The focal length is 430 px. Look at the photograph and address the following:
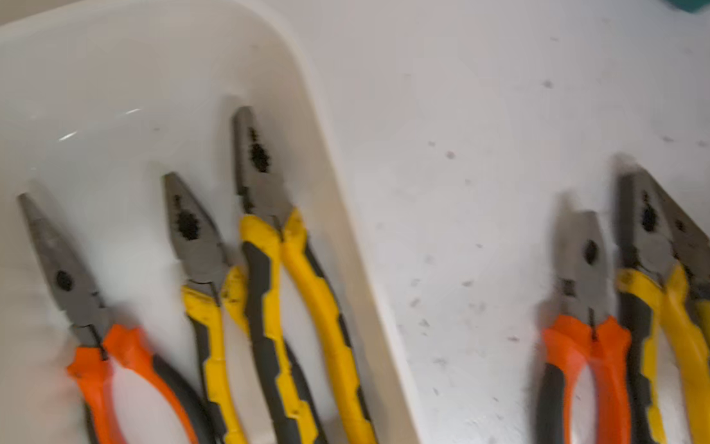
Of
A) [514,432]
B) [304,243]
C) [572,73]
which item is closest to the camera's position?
[304,243]

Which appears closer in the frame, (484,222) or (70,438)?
(70,438)

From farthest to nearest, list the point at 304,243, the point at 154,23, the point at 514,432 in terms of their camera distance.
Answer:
the point at 514,432 > the point at 304,243 > the point at 154,23

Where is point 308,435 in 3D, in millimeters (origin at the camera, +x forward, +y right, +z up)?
(199, -23, -98)

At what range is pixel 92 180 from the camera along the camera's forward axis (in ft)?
0.723

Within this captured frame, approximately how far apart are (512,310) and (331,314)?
0.353ft

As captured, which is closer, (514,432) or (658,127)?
(514,432)

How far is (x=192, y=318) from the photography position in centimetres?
20.9

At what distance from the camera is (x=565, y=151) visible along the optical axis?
26.4 centimetres

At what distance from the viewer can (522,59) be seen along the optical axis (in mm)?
266

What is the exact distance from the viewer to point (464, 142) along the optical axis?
10.07 inches

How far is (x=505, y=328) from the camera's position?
248 millimetres

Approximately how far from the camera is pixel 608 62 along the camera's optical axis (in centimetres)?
27.4

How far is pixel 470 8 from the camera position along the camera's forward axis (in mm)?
265

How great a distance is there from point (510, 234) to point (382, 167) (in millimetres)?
82

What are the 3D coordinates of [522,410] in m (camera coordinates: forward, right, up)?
(0.245, 0.096, -0.103)

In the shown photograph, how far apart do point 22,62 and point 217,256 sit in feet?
0.352

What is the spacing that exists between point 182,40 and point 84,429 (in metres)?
0.181

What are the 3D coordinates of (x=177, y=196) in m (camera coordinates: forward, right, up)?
(0.215, -0.090, 0.011)

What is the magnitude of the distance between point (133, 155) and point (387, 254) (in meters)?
0.144

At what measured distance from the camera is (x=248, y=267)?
207mm

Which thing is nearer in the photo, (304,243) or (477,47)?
(304,243)

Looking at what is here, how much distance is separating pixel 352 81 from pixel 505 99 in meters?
0.089
